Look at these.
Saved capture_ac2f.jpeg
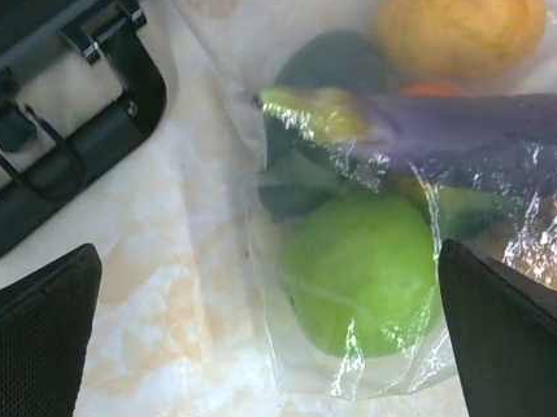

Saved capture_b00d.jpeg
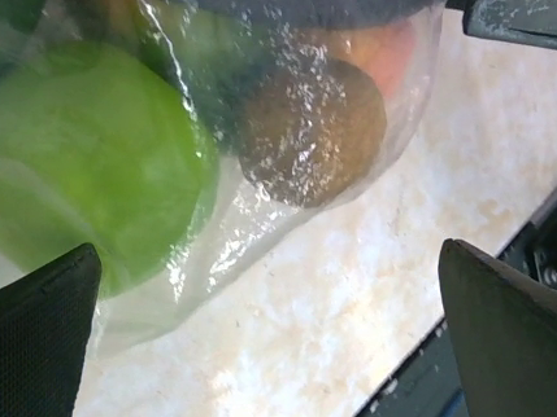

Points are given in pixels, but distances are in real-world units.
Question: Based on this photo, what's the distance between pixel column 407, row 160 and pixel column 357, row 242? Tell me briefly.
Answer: About 7 centimetres, straight-line.

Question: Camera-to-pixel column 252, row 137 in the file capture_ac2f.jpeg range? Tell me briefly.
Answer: Looks like 30 centimetres.

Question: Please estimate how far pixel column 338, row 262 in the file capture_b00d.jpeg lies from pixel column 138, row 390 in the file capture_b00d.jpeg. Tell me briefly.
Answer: Best guess: 13 centimetres.

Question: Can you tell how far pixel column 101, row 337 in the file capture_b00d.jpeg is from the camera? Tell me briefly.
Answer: I'd say 23 centimetres.

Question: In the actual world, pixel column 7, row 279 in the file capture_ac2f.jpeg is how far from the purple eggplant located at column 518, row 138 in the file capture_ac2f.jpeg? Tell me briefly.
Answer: Around 24 centimetres, point to point.

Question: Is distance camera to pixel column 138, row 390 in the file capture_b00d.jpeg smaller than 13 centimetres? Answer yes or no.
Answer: No.

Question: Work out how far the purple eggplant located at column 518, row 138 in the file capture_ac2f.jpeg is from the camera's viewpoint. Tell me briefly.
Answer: It's roughly 23 centimetres from the lens.

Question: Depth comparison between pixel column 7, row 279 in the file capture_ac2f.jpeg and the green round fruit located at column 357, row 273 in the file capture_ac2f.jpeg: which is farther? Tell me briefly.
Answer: Pixel column 7, row 279 in the file capture_ac2f.jpeg, I'd say.

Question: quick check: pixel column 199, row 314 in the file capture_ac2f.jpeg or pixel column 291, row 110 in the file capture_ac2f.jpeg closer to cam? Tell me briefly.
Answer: Pixel column 291, row 110 in the file capture_ac2f.jpeg is closer.

